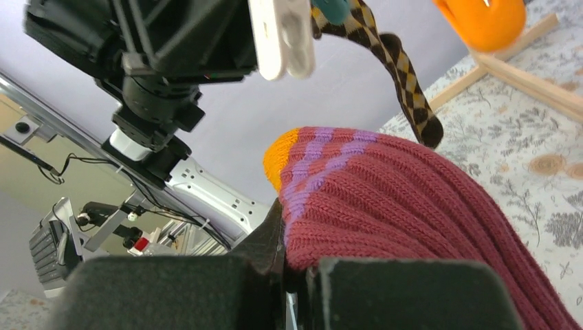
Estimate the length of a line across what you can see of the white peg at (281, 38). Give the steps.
Real span ≈ 2.3 cm
Opposite edges: (254, 41), (312, 36)
Span in pixels = √((312 - 254)² + (41 - 36)²) = 58 px
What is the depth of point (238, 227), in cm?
87.4
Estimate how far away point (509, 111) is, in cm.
51.9
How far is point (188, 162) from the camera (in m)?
0.52
